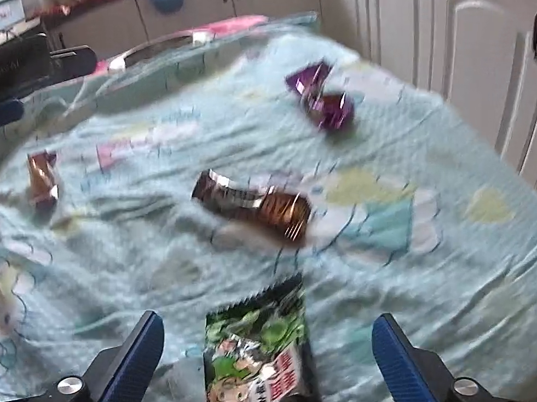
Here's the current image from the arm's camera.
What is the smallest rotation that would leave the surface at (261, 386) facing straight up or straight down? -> 12°
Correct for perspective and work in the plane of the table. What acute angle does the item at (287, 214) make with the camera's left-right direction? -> 27°
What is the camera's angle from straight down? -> 48°
